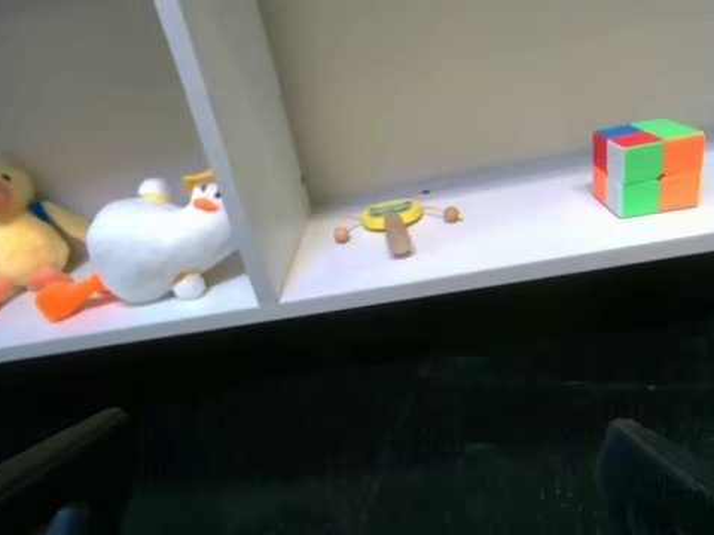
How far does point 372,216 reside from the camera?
40.5 cm

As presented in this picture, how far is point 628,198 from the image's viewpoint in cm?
31.5

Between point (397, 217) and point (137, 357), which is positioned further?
point (137, 357)

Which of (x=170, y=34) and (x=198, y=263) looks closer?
(x=170, y=34)

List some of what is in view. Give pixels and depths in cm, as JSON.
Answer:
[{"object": "colour cube", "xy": [649, 168], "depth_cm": 30.5}, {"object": "small rattle", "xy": [393, 225], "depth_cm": 37.1}, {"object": "white plush duck", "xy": [156, 244], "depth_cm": 33.4}, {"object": "yellow plush duck", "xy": [3, 237], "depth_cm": 42.0}]

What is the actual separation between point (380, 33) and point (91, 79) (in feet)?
0.826

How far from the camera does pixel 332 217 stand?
43.6cm

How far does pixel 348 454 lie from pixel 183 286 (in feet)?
0.535

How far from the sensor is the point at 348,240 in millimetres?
386

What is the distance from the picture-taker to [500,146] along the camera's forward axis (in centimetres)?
44.7

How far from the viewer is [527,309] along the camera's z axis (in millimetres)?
404

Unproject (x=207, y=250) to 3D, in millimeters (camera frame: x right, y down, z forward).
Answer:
(-104, -12, 341)

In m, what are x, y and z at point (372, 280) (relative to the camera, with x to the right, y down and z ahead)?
(0.010, 0.008, 0.322)

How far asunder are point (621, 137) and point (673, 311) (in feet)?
0.462

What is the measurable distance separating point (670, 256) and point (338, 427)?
23.8cm

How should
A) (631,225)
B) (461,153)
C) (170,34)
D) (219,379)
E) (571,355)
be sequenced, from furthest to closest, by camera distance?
1. (461,153)
2. (219,379)
3. (571,355)
4. (631,225)
5. (170,34)

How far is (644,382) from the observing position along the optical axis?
1.006ft

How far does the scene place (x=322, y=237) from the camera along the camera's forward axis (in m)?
0.404
